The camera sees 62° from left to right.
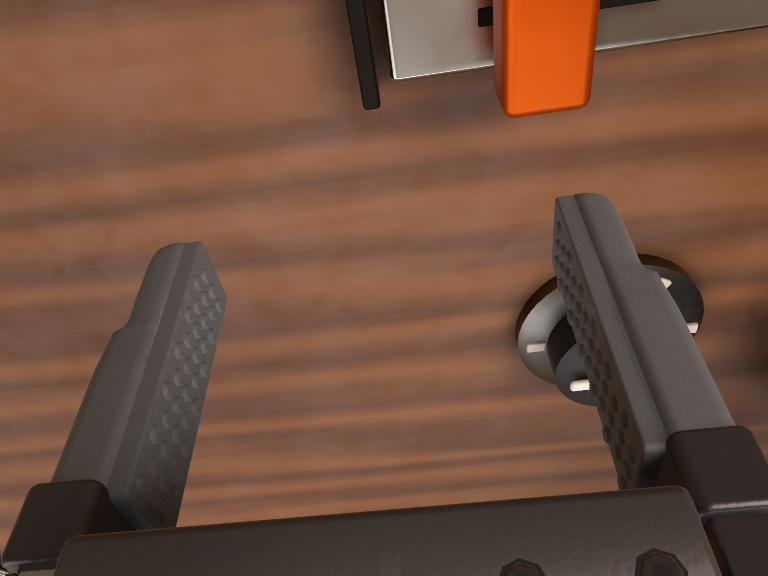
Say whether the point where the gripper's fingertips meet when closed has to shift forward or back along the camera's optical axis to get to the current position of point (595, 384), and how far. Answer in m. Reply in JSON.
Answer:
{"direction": "back", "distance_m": 0.025}

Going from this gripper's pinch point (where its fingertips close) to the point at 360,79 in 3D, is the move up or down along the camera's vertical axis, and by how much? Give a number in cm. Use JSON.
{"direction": "up", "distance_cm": 8.3}

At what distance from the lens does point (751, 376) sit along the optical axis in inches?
18.89

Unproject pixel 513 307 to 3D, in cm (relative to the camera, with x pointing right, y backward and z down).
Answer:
(8.4, -41.6, 1.3)

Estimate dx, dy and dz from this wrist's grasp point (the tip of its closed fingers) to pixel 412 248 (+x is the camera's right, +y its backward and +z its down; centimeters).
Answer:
(1.7, -24.8, -1.6)

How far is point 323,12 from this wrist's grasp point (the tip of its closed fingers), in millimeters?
191

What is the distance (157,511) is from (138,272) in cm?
30.9

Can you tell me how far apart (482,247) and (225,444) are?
0.27m

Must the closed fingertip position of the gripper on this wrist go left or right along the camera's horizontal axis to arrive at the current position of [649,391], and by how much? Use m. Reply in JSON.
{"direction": "right", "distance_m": 0.037}

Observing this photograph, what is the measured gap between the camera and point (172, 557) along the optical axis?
0.226ft

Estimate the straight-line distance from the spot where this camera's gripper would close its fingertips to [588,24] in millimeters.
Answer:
158

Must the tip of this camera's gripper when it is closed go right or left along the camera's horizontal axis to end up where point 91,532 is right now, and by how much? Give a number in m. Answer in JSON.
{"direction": "left", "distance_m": 0.037}

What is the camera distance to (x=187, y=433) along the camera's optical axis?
0.11 metres

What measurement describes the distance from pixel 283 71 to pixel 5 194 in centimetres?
16.6

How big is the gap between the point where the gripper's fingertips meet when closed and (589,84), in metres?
0.17

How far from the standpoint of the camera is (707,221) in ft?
1.23

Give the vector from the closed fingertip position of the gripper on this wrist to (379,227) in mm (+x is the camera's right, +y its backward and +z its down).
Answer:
(-2, -236, -27)

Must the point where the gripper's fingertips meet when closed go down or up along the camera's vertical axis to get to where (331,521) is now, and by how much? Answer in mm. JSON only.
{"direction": "down", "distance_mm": 33}

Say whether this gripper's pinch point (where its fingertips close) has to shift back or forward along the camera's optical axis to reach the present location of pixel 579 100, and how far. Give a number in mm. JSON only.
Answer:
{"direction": "forward", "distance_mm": 127}

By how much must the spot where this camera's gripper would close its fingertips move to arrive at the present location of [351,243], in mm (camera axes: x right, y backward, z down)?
(-18, -243, -18)
